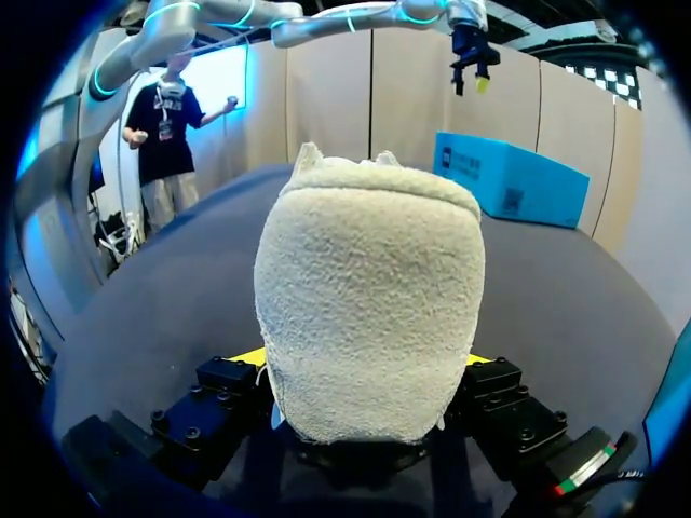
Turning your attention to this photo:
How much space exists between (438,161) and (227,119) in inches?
74.27

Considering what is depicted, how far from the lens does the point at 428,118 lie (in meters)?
1.411

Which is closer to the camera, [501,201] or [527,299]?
[527,299]

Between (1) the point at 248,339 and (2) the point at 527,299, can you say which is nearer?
(1) the point at 248,339

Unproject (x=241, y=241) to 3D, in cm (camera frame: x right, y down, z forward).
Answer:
(-15.7, -3.2, 26.8)

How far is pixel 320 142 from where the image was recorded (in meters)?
1.592

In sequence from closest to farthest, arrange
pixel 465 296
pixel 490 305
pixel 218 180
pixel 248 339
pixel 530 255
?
1. pixel 465 296
2. pixel 248 339
3. pixel 490 305
4. pixel 530 255
5. pixel 218 180

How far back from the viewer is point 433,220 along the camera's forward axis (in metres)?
0.051

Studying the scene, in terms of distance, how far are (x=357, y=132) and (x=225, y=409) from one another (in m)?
1.718

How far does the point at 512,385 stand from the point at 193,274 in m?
0.288

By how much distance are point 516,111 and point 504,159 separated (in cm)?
171.4

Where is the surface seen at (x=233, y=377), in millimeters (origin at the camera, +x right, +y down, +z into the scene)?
(-45, 39, 64)

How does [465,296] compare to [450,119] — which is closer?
[465,296]

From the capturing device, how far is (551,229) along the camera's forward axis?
34.7 cm

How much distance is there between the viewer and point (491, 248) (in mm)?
264

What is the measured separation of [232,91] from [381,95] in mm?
1279

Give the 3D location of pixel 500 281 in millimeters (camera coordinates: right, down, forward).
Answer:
(147, 17, 207)

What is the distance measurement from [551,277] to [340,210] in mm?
291

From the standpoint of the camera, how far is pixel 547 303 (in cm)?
17.4

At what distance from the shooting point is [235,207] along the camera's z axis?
38.3 centimetres

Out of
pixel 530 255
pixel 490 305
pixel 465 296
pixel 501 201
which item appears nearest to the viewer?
pixel 465 296

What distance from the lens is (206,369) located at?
64 mm

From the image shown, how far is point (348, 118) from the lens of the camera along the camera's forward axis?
1.403 metres
